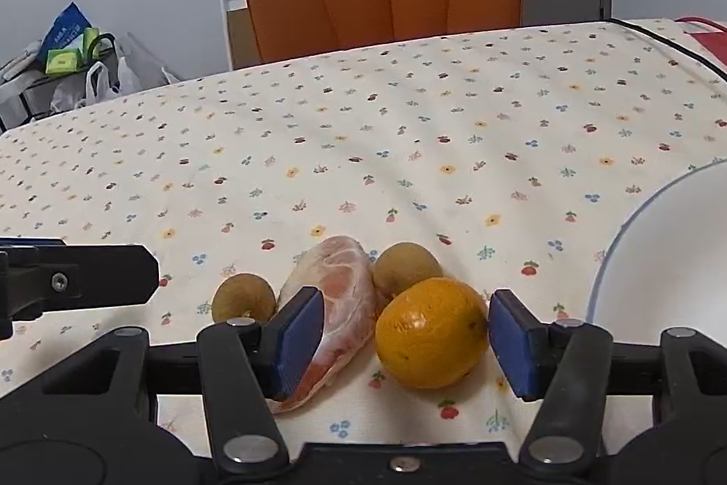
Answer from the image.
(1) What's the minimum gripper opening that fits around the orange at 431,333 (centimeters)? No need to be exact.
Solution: 4 cm.
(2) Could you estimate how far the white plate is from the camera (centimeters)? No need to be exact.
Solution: 17 cm.
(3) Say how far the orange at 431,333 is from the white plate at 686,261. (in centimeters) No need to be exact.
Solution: 10 cm.
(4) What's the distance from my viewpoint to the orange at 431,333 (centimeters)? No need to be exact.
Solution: 16 cm.
